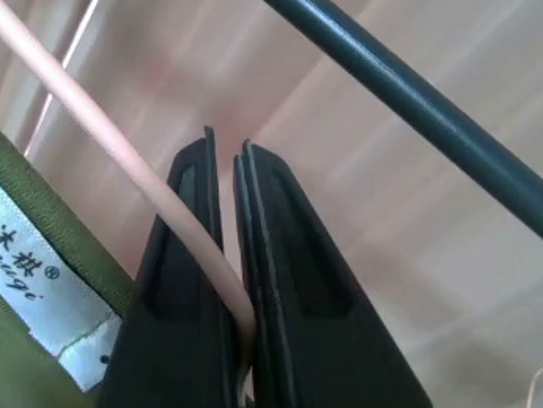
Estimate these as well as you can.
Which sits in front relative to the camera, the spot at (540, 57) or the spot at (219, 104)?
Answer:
the spot at (540, 57)
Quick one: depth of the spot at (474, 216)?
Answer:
around 60 cm
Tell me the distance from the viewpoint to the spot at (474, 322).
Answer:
around 70 cm
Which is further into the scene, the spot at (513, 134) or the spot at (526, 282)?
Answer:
the spot at (526, 282)
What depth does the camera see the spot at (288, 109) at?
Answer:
around 57 cm
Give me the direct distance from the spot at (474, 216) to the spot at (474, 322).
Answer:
around 17 cm
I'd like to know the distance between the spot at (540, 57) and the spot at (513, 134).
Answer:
around 8 cm
